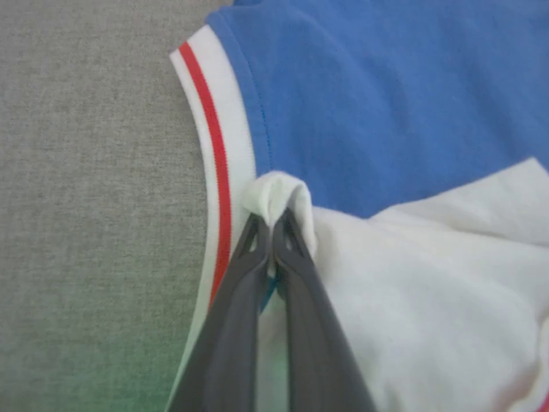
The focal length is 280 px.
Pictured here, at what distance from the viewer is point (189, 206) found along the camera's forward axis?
10.2 cm

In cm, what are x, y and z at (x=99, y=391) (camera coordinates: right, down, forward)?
(-5.5, 5.8, 8.4)

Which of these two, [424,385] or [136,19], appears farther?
[136,19]

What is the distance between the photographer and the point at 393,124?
0.368 ft

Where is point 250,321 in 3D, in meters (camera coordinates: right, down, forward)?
(-0.006, 0.027, 0.065)

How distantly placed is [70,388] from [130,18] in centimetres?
15.8

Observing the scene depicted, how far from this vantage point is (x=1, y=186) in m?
0.10

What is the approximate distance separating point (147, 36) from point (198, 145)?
66 millimetres

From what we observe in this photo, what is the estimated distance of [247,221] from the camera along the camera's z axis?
3.75 inches

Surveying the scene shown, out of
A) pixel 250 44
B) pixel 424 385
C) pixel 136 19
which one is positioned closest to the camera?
pixel 424 385

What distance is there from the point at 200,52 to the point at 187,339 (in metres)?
0.11

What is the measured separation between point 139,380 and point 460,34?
7.46 inches

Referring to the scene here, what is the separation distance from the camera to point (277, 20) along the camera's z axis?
4.28 inches

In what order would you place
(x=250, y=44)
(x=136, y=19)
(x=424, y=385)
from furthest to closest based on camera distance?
(x=136, y=19), (x=250, y=44), (x=424, y=385)

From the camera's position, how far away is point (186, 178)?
10.5cm

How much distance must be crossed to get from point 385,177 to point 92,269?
0.363 ft

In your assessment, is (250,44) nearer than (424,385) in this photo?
No

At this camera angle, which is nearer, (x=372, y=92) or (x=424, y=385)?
(x=424, y=385)

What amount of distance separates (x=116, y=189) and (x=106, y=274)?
0.103ft

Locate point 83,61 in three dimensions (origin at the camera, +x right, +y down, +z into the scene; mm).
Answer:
(-89, -67, 120)

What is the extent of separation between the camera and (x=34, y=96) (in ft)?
0.37

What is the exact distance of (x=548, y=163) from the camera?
0.11 metres

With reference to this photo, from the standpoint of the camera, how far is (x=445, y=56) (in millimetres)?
123
